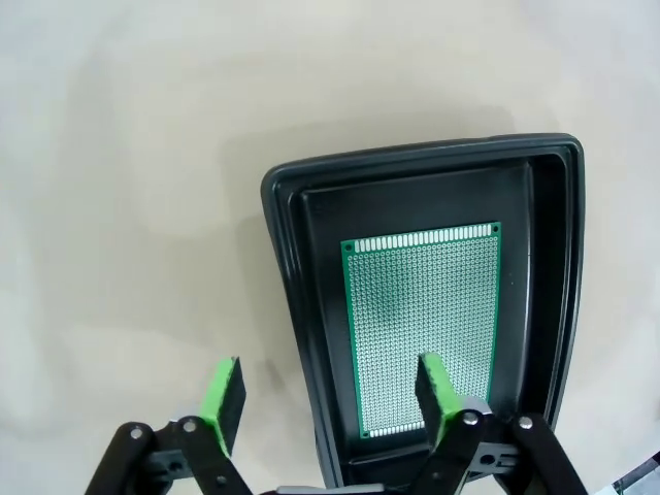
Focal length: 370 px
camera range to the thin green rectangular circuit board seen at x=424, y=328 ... 184 mm.
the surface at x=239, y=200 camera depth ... 159 mm.
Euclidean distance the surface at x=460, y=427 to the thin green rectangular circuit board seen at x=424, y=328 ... 87 mm.
